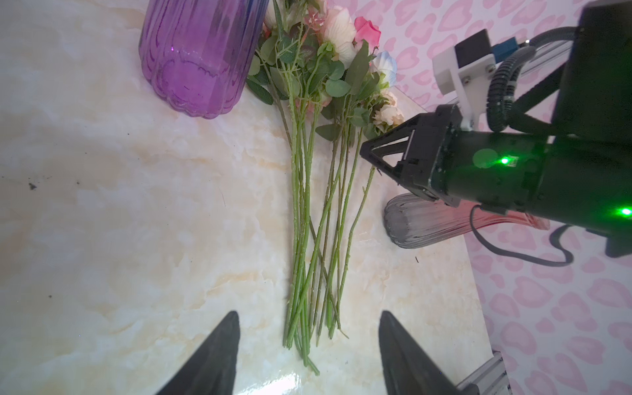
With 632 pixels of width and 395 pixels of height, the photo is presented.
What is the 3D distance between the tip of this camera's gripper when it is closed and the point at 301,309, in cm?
19.2

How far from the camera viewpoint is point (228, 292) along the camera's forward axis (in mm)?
240

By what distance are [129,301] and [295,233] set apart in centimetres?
17.9

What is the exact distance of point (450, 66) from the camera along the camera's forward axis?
0.210m

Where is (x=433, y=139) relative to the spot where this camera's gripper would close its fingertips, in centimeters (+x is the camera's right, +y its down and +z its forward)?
(10.4, -9.5, 8.8)

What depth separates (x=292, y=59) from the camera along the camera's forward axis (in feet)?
1.012

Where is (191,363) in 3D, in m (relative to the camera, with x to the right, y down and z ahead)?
(-0.035, 0.047, 0.067)

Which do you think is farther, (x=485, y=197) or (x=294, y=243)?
(x=294, y=243)

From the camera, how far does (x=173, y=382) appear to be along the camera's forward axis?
0.061 metres

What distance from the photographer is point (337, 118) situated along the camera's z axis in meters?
0.392

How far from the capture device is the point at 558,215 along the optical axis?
0.147 meters

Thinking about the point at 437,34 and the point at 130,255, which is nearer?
the point at 130,255

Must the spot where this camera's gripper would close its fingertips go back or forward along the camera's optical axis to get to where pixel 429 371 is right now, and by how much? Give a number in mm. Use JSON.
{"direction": "back", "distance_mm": 32}

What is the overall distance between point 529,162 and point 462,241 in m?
0.612

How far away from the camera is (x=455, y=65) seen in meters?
0.207

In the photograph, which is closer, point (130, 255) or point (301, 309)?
point (130, 255)

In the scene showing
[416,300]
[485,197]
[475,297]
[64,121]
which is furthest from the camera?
[475,297]

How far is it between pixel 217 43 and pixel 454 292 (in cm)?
66.6

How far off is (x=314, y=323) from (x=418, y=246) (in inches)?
8.95

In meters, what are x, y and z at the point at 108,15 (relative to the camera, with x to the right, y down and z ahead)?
(-0.217, -0.186, 0.241)

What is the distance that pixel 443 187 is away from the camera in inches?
7.65

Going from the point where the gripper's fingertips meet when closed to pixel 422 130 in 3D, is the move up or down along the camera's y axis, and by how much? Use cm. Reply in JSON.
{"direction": "up", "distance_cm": 10.5}

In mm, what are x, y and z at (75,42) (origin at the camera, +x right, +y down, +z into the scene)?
(-228, -142, 217)

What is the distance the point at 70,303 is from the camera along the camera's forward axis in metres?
0.170

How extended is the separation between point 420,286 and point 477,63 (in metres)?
0.404

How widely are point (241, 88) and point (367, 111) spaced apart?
0.236 m

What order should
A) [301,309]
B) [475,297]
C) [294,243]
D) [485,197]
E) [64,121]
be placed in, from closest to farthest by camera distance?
[485,197]
[64,121]
[301,309]
[294,243]
[475,297]
